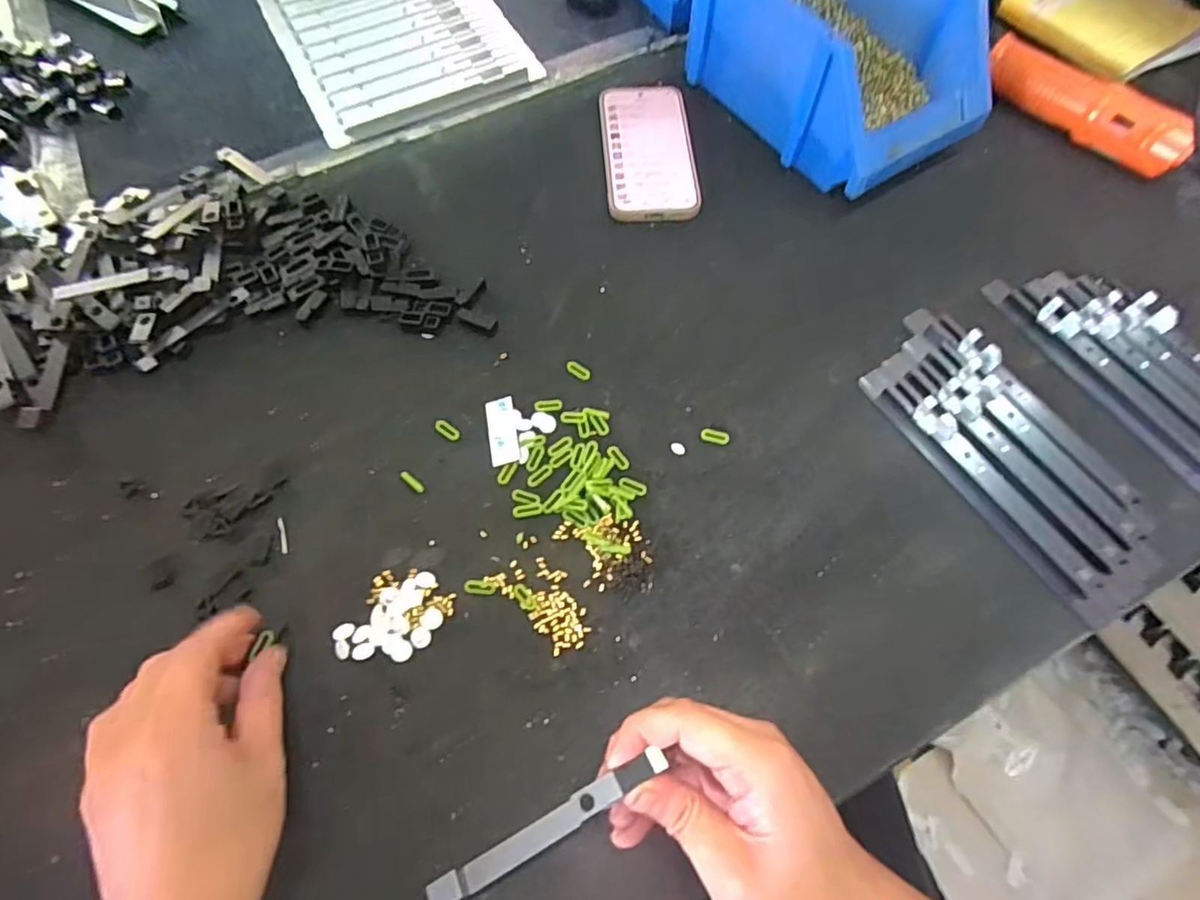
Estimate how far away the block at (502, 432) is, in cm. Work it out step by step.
Edges: (500, 398), (508, 464)
Actual span across the line of sight: about 4.7 cm
Apparent span = sqrt((508 - 500)^2 + (464 - 398)^2) = 66 px
Focal length: about 590 px
Distance from the camera = focal length * actual span / apparent span = 590 * 4.7 / 66 = 42.0 cm
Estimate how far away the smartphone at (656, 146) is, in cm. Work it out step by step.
Edges: (651, 86), (651, 222)
Actual span across the line of sight: about 12.4 cm
Apparent span = 222 - 86 = 136 px
Distance from the camera = focal length * actual span / apparent span = 590 * 12.4 / 136 = 53.8 cm
